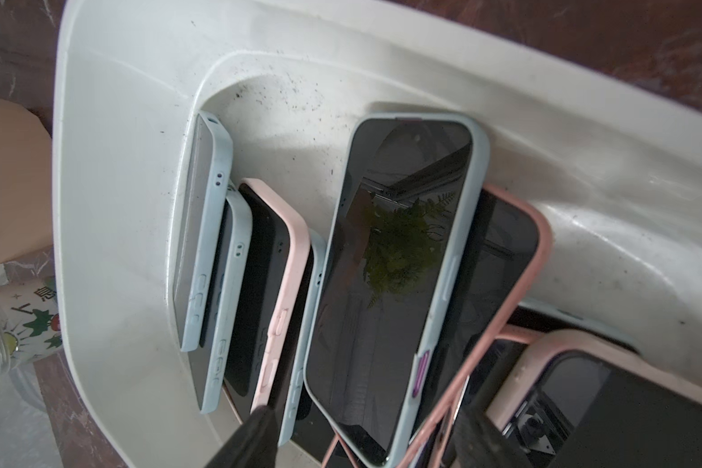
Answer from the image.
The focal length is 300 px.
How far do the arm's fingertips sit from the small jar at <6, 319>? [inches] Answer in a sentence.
The distance from the fingertips to the small jar at <6, 319> is 16.1 in.

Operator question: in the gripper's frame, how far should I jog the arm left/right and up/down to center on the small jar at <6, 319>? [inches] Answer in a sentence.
Aligning the claw with the small jar at <6, 319> in the tool frame takes 14.0 in left and 4.1 in down.

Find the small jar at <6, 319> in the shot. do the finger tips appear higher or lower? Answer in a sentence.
The finger tips are lower in the shot.

